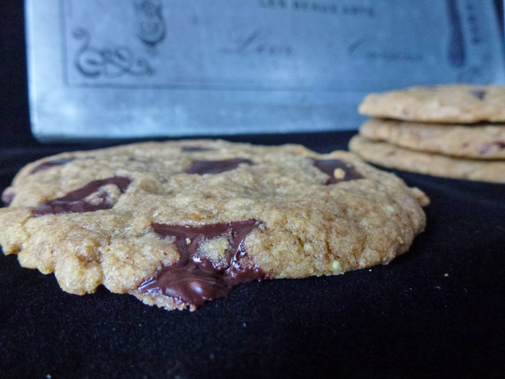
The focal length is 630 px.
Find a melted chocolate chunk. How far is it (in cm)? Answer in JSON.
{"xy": [200, 268], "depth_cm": 12.6}
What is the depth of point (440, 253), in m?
0.139
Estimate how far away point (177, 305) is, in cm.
12.1
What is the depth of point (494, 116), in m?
0.171
